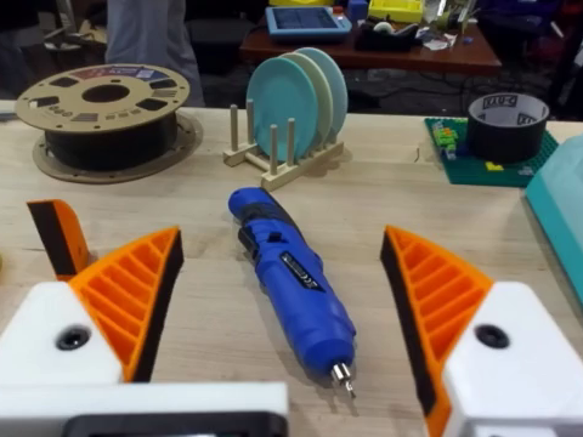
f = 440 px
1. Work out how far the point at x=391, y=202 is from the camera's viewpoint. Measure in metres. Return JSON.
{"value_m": 0.483}
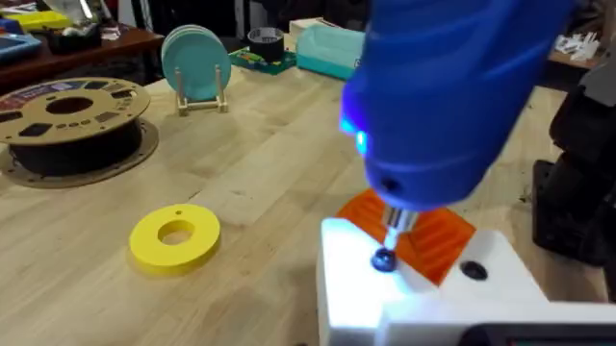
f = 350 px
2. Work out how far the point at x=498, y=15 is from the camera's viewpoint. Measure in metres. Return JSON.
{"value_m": 0.101}
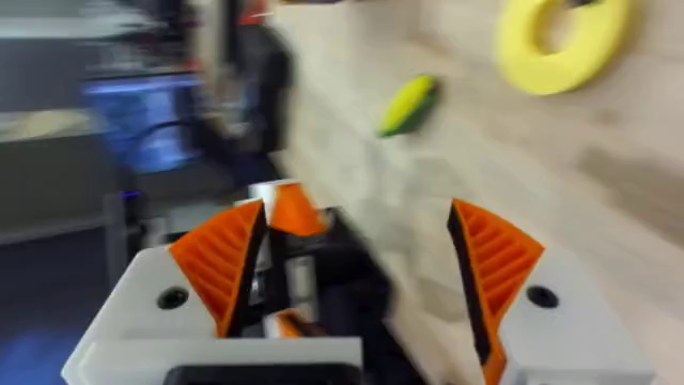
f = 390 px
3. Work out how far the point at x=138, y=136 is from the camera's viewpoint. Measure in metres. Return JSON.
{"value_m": 1.521}
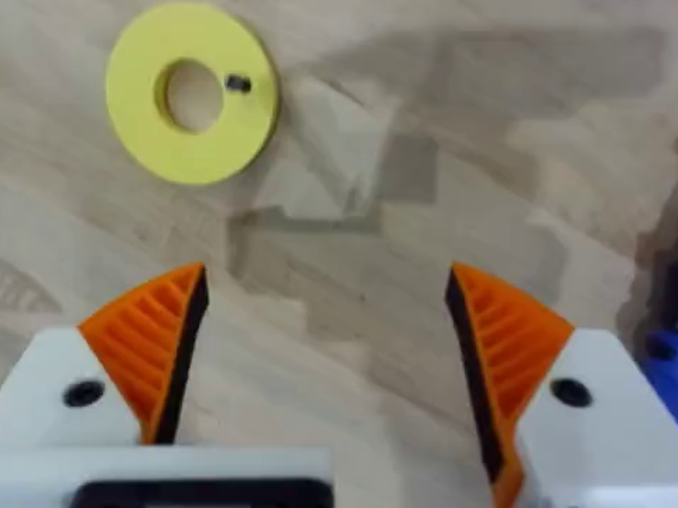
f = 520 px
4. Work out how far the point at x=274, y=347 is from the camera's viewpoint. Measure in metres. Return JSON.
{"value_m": 0.315}
